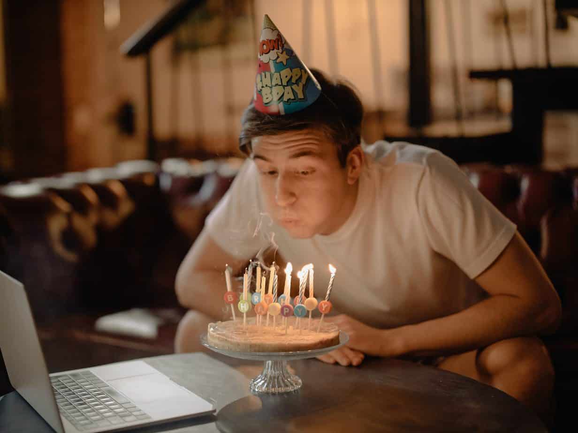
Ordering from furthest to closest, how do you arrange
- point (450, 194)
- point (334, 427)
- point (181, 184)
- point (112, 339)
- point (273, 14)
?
point (273, 14)
point (181, 184)
point (112, 339)
point (450, 194)
point (334, 427)

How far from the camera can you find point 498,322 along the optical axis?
4.89ft

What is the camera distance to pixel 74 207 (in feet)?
8.65

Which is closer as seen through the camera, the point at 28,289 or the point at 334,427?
the point at 334,427

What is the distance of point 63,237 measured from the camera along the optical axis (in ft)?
8.36

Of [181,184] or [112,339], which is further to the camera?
[181,184]

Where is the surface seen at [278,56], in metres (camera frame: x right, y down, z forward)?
(-0.02, -0.32, 1.41)

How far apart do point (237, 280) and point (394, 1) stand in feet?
12.7

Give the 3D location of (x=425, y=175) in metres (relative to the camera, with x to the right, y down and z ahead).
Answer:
(0.31, -0.09, 1.60)

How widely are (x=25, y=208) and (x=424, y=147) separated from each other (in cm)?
147

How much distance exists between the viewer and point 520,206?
222cm

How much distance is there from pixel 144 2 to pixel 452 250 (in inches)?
192

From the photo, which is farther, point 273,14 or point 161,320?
point 273,14

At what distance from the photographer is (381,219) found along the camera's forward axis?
1.70 metres

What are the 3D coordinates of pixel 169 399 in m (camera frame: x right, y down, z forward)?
(-0.20, 0.31, 1.20)

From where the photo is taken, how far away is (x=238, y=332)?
1.26m

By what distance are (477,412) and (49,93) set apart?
16.5 feet

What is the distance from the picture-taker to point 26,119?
542 centimetres

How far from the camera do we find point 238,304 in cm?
130

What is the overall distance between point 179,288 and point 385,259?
0.55m

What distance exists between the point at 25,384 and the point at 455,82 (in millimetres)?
2612

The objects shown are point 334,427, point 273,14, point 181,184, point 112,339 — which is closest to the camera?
point 334,427

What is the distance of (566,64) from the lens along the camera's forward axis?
3520mm
